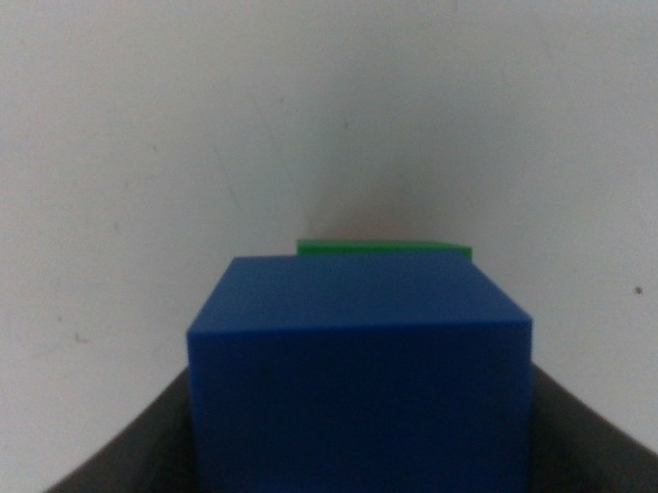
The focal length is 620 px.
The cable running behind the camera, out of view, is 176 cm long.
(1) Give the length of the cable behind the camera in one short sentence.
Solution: The cable behind the camera is 176 cm long.
(2) Report the depth value at the blue cube at (359, 370). (in millimeters)
Solution: 99 mm.
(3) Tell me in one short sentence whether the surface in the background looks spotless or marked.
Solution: The surface looks marked, with small dark specks and faint scratches.
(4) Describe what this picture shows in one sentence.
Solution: A large blue block-shaped object fills the lower middle of the view, with part of a green object showing just behind it against a pale, speckled surface.
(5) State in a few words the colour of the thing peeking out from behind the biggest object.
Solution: Green.
(6) Please tell me the depth of pixel (74, 275) as seen from the camera. (in millimeters)
Solution: 271 mm.
